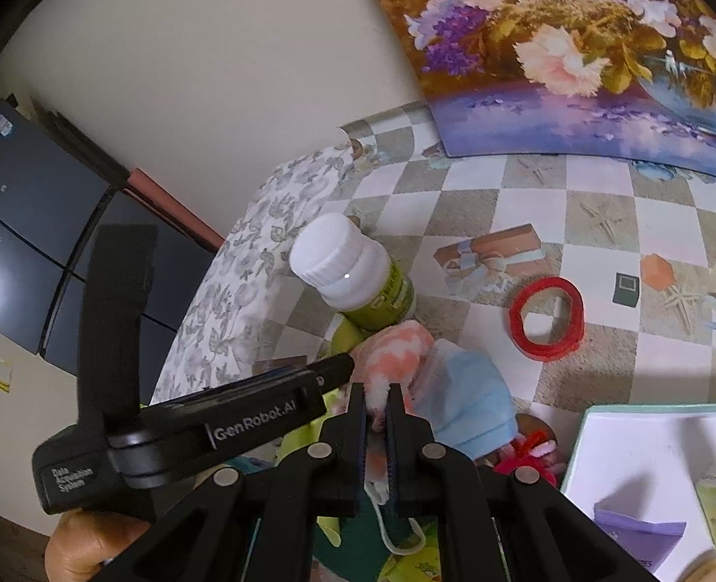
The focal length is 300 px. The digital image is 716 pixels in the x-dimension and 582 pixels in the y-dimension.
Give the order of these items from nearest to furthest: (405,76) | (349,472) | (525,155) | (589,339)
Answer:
(349,472) < (589,339) < (525,155) < (405,76)

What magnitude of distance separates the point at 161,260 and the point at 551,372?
4.860 feet

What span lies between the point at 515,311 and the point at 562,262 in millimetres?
61

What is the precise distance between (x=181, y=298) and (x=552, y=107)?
1510mm

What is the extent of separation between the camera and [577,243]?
0.612 feet

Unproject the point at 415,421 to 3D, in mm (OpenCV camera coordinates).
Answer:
(19, 42, 91)

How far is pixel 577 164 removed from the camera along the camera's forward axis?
0.701ft

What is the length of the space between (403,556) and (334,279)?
185 millimetres

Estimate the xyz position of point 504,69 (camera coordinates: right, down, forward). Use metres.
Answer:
(0.132, -0.211, 0.201)

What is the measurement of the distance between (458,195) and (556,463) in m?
0.252

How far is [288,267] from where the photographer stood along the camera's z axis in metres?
0.399

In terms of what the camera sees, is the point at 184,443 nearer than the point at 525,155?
Yes

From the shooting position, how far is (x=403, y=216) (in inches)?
12.39

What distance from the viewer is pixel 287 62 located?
0.389 metres

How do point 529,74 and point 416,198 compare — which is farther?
point 416,198

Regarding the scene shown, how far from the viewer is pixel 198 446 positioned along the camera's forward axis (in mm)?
75

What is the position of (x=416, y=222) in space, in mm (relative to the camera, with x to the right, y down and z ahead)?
(59, -70, 299)

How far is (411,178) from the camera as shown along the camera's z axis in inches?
13.38

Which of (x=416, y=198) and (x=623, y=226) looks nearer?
(x=623, y=226)

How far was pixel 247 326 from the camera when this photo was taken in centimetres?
39.0

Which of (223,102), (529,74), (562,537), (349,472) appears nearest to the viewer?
(562,537)

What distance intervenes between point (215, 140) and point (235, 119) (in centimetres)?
14.7

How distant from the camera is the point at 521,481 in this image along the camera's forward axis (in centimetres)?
5.6
